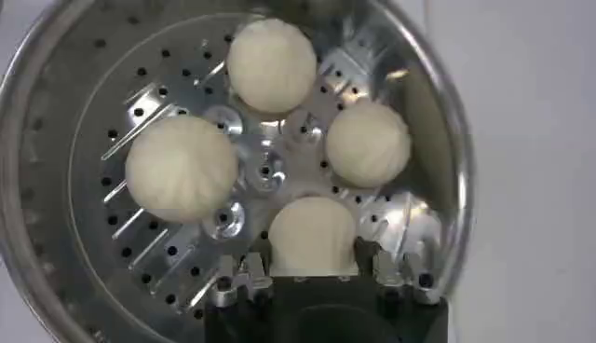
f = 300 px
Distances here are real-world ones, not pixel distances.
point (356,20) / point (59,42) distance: 20 cm.
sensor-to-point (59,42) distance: 17 cm.
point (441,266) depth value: 22 cm.
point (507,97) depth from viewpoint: 42 cm.
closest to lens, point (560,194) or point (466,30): Point (560,194).
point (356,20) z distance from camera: 25 cm.
